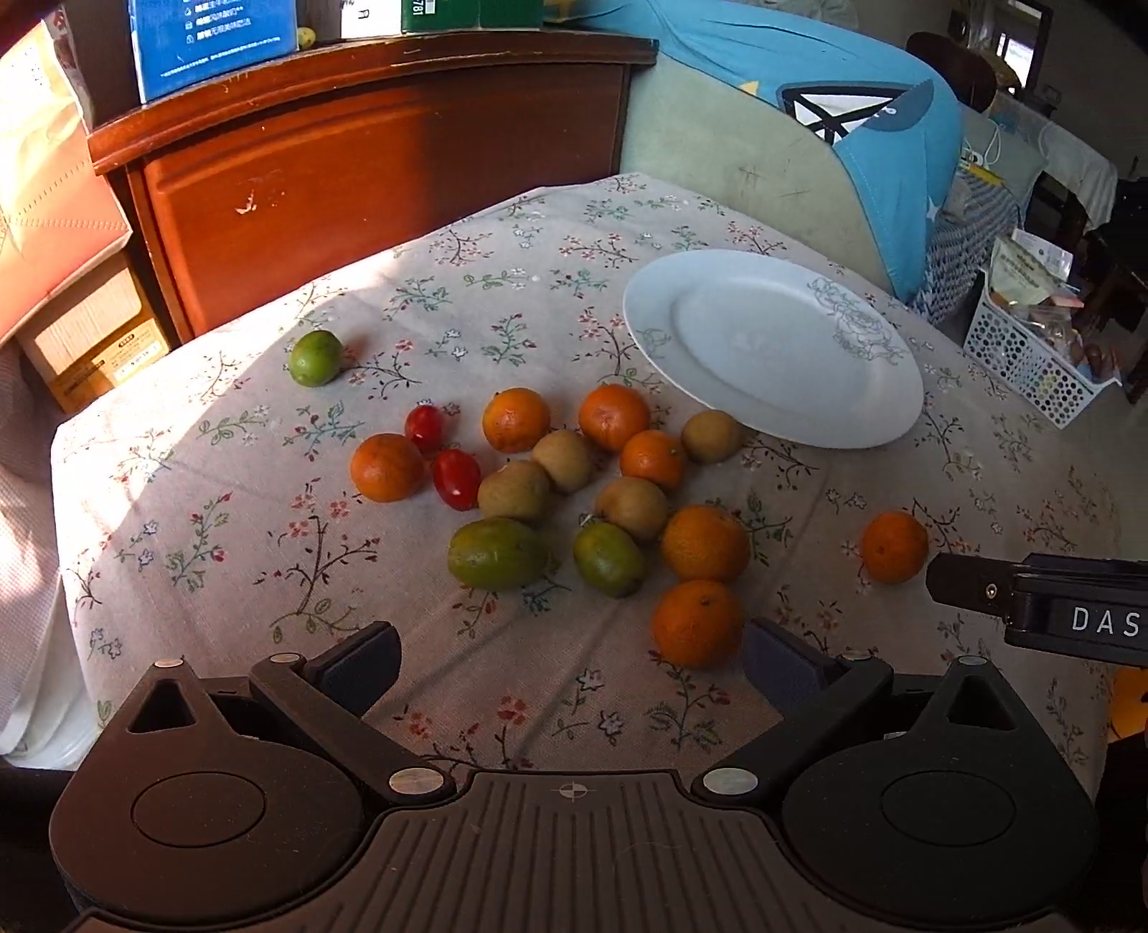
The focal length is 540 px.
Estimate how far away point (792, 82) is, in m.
0.327
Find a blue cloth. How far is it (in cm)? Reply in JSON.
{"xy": [898, 160], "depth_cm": 30.6}
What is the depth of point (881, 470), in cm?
26.5
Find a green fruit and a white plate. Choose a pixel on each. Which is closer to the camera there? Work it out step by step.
Green fruit: pixel (492, 552), depth ≈ 19.1 cm
White plate: pixel (763, 338), depth ≈ 32.2 cm
Comparison: 19.1 < 32.2
Closer: green fruit
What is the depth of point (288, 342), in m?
0.295
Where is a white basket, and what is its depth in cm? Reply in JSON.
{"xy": [998, 341], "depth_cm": 92.6}
